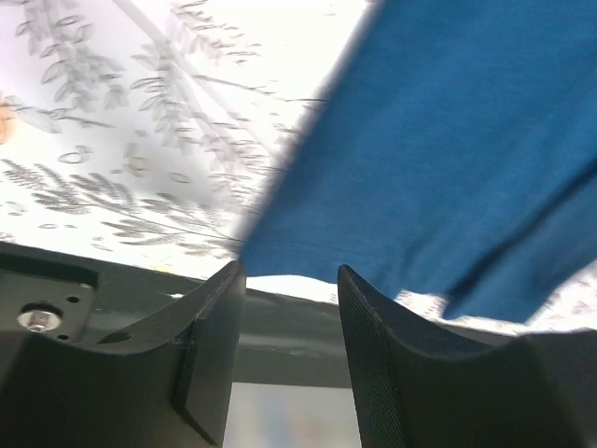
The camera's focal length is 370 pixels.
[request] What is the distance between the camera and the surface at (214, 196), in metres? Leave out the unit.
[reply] 0.162
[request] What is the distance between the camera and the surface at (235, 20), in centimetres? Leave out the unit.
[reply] 11.4
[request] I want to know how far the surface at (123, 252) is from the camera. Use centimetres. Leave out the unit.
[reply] 17.8
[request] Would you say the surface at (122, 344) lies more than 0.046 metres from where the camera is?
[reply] yes
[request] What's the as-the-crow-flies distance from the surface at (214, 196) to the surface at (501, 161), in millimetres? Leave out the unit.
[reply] 137
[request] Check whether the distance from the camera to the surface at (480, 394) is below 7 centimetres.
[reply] yes
